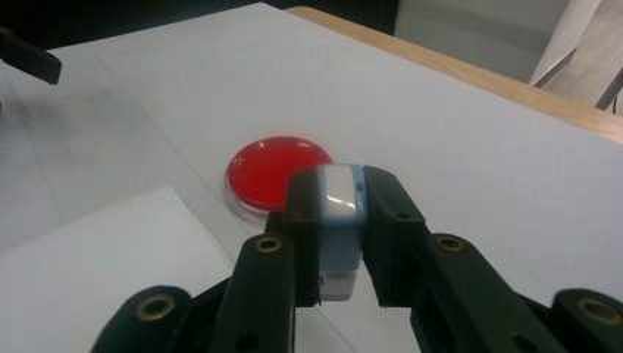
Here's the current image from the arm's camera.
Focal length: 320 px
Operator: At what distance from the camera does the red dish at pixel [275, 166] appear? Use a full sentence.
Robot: The red dish at pixel [275, 166] is at a depth of 236 mm.
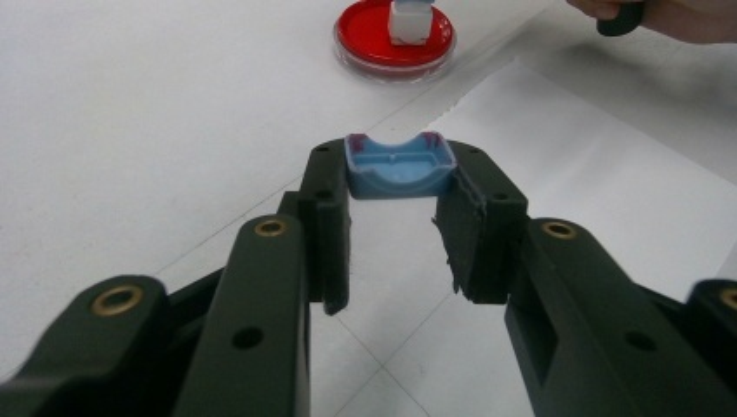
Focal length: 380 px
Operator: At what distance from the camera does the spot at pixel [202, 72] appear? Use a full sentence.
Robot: The spot at pixel [202, 72] is at a depth of 234 mm.
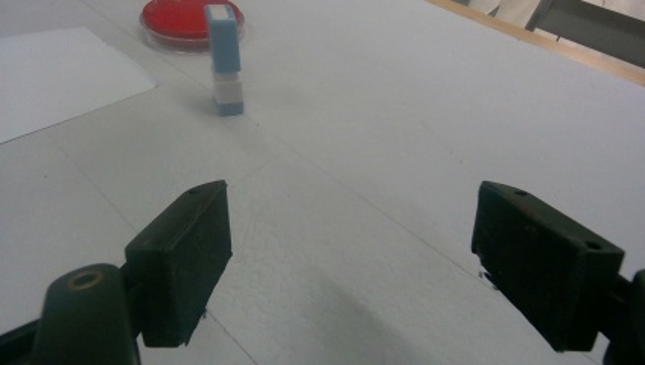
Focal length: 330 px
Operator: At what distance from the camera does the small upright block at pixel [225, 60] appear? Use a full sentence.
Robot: The small upright block at pixel [225, 60] is at a depth of 183 mm.
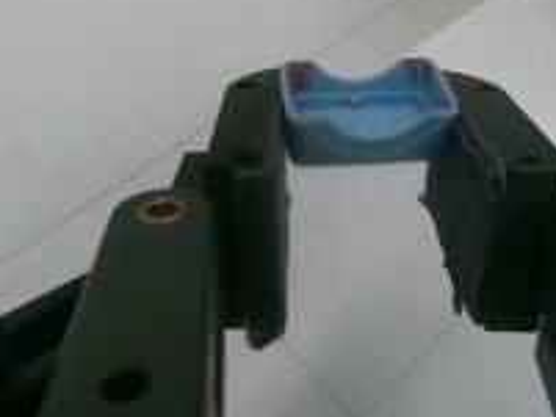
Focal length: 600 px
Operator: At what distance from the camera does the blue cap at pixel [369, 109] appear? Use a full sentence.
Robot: The blue cap at pixel [369, 109] is at a depth of 83 mm.
